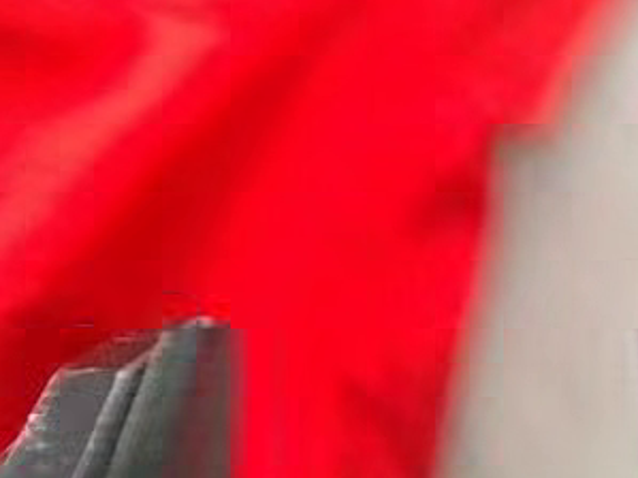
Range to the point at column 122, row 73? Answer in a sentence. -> The distance from the camera to the point at column 122, row 73 is 15.3 centimetres.
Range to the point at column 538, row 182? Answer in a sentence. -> The distance from the camera to the point at column 538, row 182 is 17.6 centimetres.
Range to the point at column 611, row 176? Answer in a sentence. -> The distance from the camera to the point at column 611, row 176 is 18.3 centimetres.
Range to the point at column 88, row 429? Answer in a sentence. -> The distance from the camera to the point at column 88, row 429 is 6.8 centimetres.
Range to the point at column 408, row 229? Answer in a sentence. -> The distance from the camera to the point at column 408, row 229 is 15.6 centimetres.
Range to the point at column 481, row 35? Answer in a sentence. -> The distance from the camera to the point at column 481, row 35 is 19.1 centimetres.
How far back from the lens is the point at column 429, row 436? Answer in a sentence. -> The distance from the camera to the point at column 429, row 436 is 13.5 centimetres.
